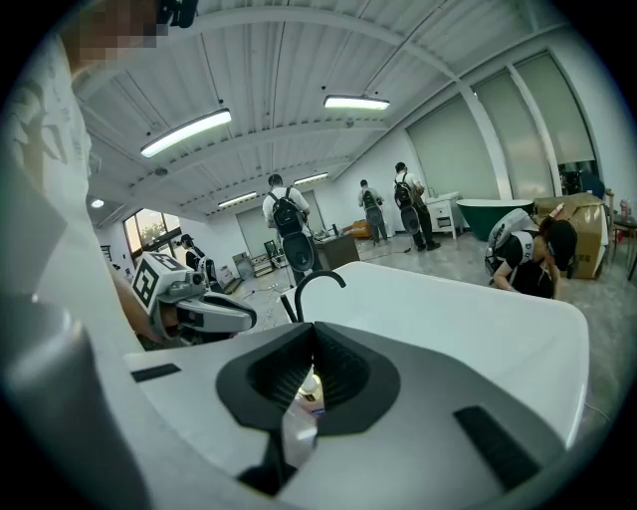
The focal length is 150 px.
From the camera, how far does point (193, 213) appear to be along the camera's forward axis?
378.7cm

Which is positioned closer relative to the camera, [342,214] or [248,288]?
[248,288]

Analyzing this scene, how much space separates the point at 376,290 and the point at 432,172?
130.01 inches

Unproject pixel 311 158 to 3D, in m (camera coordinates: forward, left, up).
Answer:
(3.953, 0.194, 2.641)

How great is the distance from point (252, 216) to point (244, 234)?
0.662 m

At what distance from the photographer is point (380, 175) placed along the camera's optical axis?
151.01 inches

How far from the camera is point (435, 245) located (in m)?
2.295

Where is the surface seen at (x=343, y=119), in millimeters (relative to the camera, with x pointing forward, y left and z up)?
(2463, -533, 2675)

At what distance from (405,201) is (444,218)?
976mm

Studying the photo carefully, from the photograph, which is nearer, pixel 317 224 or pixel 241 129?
pixel 241 129

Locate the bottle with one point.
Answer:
(306, 390)

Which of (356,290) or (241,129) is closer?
(356,290)

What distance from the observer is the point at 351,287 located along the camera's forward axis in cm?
126.0

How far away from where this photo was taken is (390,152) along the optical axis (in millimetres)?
3264

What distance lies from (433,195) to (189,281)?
159.86 inches

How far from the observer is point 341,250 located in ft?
6.651

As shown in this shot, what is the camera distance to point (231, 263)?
15.255 feet

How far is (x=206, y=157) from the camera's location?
6.246 ft
